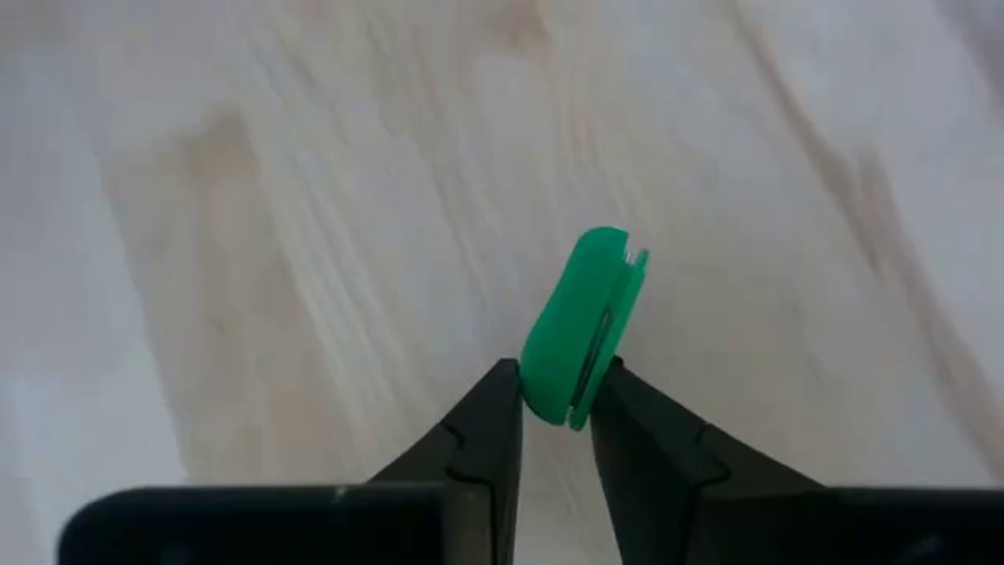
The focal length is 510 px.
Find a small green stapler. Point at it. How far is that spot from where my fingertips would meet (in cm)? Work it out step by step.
Where the fingertips would meet: at (553, 377), depth ~ 11.0 cm
Small green stapler: at (581, 328), depth ~ 9.3 cm
Forward = object depth - fingertip depth = 9.3 - 11.0 = -1.7 cm
Right of the fingertips ~ 0.3 cm
Down from the fingertips ~ -1.2 cm
Total distance = sqrt(forward**2 + right**2 + down**2) = sqrt((-1.7)**2 + 0.3**2 + (-1.2)**2) = 2.1 cm
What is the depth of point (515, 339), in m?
0.132
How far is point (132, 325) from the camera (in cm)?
14.7
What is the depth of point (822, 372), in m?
0.122
